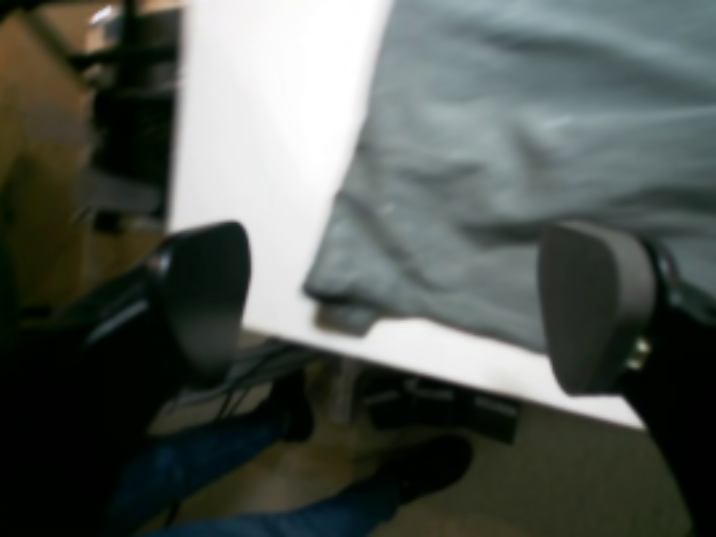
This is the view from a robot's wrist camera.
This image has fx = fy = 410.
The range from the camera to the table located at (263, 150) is 25.6cm.
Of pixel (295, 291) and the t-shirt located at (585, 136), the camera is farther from pixel (295, 291).
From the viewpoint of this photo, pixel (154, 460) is 73.5cm away.
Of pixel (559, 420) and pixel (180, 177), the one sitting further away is pixel (559, 420).
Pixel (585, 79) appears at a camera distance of 16.5cm.
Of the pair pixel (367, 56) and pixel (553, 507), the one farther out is pixel (553, 507).
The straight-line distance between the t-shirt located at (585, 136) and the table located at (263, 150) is 18.0cm.
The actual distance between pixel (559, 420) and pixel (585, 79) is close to 89.8cm.
